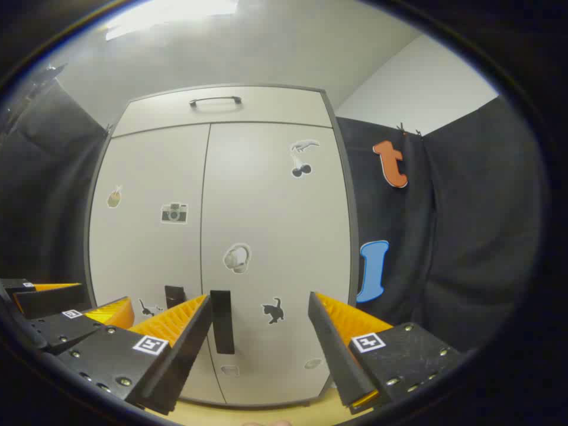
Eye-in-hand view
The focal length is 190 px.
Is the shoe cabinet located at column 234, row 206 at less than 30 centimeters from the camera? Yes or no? yes
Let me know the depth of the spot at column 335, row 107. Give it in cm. 158.3
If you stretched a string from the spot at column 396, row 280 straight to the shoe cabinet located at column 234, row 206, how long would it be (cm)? 57.9
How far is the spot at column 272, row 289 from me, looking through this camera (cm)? 23.5
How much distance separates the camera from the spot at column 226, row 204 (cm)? 25.1
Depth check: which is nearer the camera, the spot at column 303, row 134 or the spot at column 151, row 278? spot at column 151, row 278
